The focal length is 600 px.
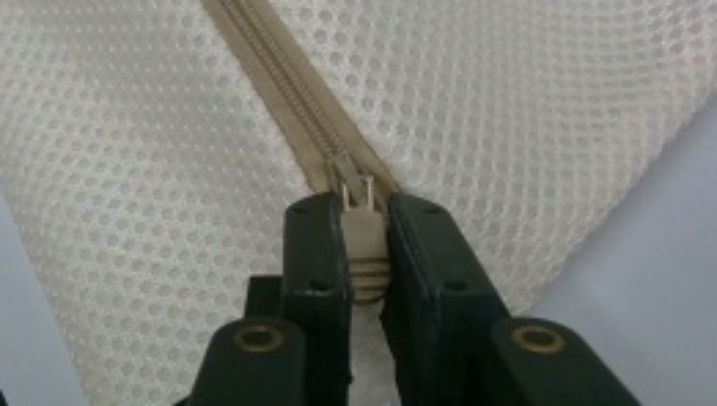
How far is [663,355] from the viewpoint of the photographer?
12.7 cm

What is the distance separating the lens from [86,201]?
12.2 centimetres

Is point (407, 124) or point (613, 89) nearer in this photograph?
point (407, 124)

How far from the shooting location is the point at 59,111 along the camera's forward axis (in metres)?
0.132

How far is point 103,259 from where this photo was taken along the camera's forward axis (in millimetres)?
117

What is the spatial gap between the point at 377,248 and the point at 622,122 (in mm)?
85

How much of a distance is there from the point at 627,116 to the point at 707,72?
0.070 feet

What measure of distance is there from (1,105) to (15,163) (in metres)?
0.017

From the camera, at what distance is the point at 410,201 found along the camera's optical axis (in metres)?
0.097

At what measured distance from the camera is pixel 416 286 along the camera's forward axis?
0.079 m

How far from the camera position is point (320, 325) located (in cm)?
7.4

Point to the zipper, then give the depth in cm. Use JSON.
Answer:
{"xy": [234, 17], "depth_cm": 11.5}

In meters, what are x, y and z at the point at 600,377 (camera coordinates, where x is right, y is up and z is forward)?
(0.025, -0.018, 0.063)

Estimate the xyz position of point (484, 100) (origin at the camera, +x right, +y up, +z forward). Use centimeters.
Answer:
(2.8, 2.3, 13.9)

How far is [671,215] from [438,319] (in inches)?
3.47

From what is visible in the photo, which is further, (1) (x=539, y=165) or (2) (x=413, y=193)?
(1) (x=539, y=165)

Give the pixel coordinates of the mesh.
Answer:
(583, 42)

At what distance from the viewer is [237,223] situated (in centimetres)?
11.2

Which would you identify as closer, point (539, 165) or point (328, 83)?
point (328, 83)
